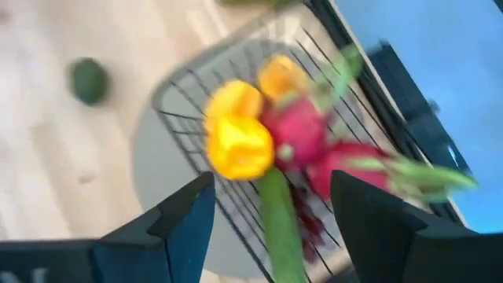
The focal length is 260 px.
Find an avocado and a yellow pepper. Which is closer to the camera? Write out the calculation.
Avocado: at (88, 73), depth ≈ 39.3 cm
Yellow pepper: at (240, 149), depth ≈ 28.4 cm
Depths: 28.4 < 39.3
Closer to the camera: yellow pepper
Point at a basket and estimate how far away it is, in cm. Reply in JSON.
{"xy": [287, 32], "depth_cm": 42.1}
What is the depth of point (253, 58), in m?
0.416
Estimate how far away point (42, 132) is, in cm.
42.3
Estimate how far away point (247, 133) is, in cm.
28.4
